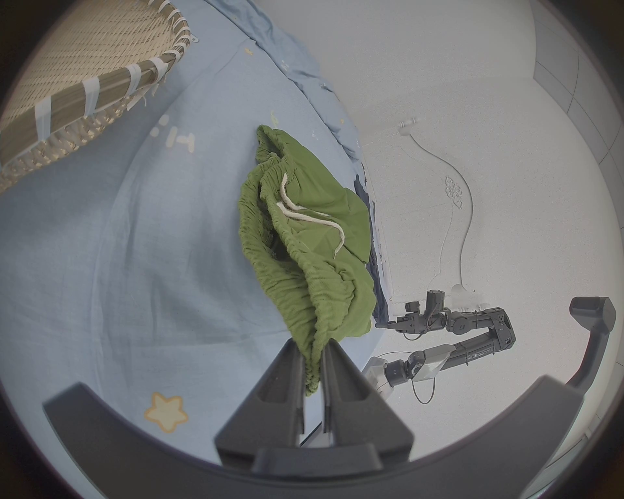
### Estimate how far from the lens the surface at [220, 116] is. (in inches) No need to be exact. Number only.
7

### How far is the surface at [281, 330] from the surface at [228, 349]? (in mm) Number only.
75

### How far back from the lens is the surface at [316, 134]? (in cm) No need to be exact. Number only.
46

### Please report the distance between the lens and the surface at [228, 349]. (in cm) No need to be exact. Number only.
13

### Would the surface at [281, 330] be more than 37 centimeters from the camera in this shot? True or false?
false

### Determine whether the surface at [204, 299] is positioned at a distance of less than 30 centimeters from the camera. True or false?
true

